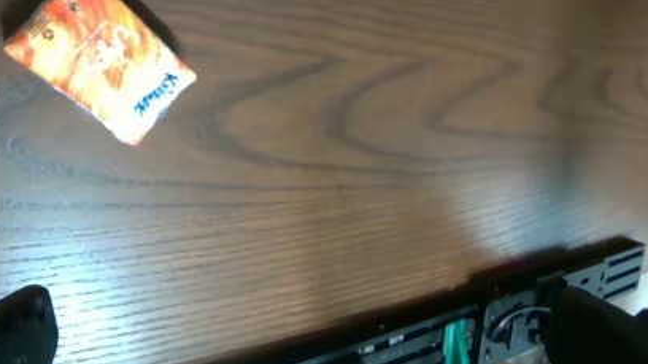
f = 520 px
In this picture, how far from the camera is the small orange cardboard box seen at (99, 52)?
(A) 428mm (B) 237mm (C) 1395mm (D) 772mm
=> B
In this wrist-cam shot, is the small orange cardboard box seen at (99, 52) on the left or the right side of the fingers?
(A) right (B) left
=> B
